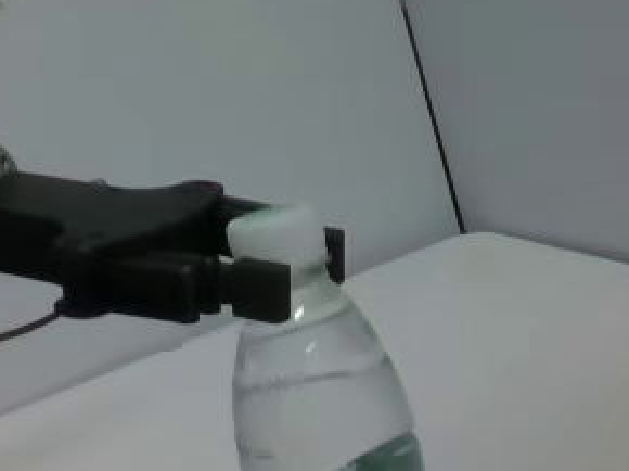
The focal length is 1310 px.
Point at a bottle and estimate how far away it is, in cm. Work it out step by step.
Position in the image: (322, 413)
Opposite edges: (235, 411), (396, 374)
Size in the image = sqrt((396 - 235)^2 + (411 - 374)^2) = 165 px
Real size ≈ 5.5 cm
Distance = focal length * real size / size in the image = 1310 * 5.5 / 165 = 43.7 cm
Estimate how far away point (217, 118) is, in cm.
98.4
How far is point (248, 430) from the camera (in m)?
0.441
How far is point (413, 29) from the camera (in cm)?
104.6
